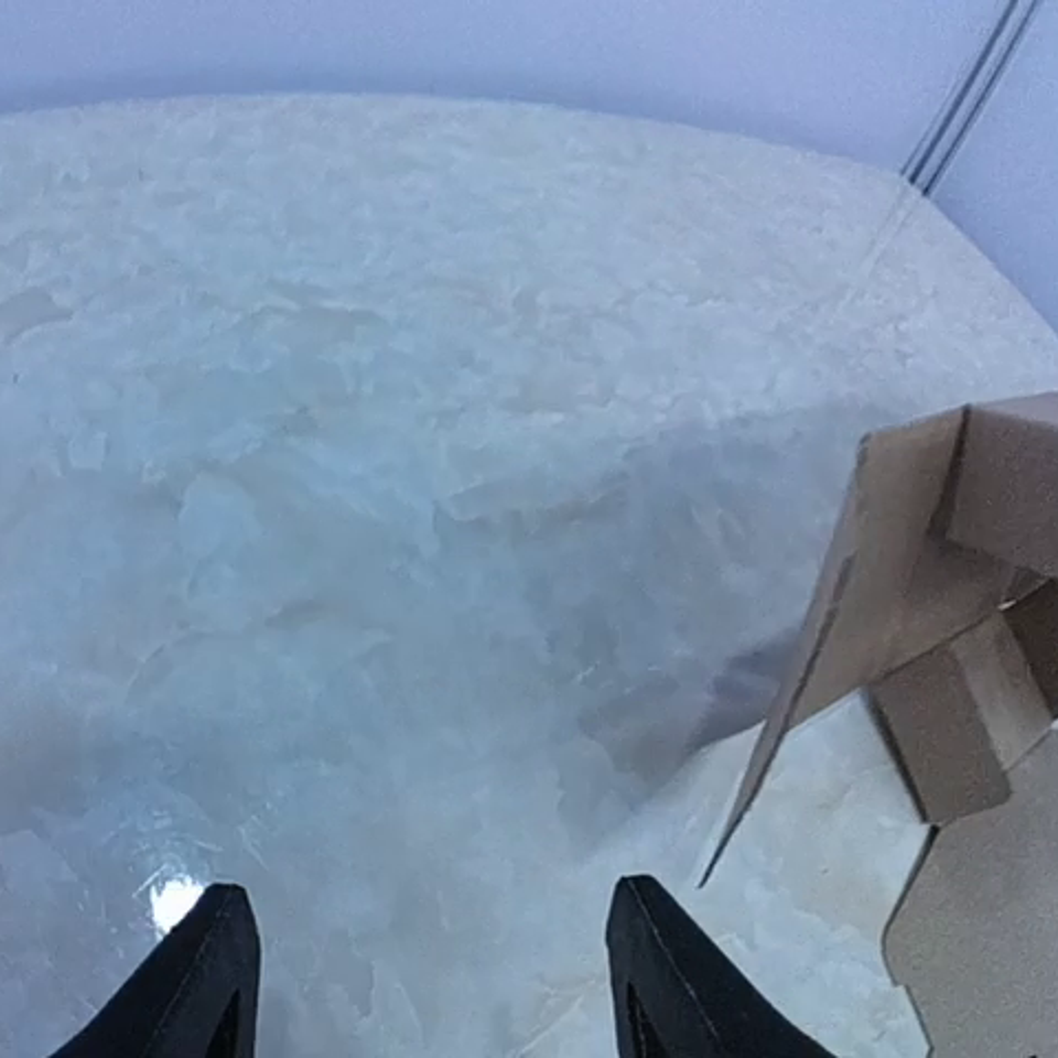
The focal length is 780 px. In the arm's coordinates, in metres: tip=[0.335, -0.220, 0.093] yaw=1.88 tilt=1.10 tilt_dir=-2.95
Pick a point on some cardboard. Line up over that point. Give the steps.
Cardboard: pixel (1003, 942)
Spot straight below the gripper: (345, 965)
Gap right in the image ≈ 0.229 m
Gap up in the image ≈ -0.021 m, after correcting for the viewing angle (in raw pixels, the point is above the landing spot)
Image right, in the arm's axes = (cos(yaw), sin(yaw)) = (cos(1.88), sin(1.88)) = (-0.304, 0.953)
Image up, in the arm's axes = (-sin(yaw), cos(yaw)) = (-0.953, -0.304)
Move = gap right × image right + gap up × image up = 0.229 × (-0.304, 0.953) + (-0.021) × (-0.953, -0.304) = (-0.050, 0.225) m
Goal = tip + move = (0.335, -0.220) + (-0.050, 0.225) = (0.285, 0.005) m
Distance to move = √((-0.050)² + 0.225²) = 0.230 m
Lined up before moving (within 0.02 m)? 0.230 ≥ 0.02, so no
